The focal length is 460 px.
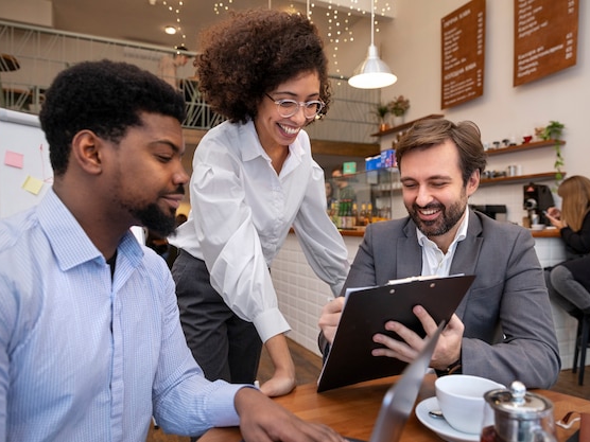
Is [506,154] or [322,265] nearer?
[322,265]

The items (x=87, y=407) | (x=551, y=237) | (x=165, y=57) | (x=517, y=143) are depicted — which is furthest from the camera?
(x=165, y=57)

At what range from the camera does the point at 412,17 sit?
713 centimetres

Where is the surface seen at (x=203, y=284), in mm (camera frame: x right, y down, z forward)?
(-292, 203, 1473)

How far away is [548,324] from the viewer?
3.84 ft

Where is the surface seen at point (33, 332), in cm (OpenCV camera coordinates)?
(-39, 16, 69)

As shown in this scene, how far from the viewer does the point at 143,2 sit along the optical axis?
26.1 ft

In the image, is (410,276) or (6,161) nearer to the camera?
(410,276)

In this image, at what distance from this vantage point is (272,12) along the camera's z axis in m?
1.52

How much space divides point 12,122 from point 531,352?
8.14ft

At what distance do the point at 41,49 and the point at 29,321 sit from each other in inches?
384

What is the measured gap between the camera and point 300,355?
3.99 meters

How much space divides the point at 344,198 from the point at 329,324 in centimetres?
347

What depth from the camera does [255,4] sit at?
823cm

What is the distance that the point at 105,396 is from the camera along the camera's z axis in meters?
0.78

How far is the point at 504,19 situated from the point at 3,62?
6.63 m

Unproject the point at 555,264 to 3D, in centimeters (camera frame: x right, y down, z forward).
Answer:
(207, 35, 362)

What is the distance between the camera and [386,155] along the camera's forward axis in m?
4.19

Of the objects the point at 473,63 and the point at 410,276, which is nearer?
the point at 410,276

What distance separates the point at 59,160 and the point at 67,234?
13 cm

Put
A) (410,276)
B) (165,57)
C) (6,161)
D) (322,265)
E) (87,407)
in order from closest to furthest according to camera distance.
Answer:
1. (87,407)
2. (410,276)
3. (322,265)
4. (6,161)
5. (165,57)

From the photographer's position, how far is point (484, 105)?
582cm

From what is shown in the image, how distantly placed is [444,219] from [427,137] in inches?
10.3
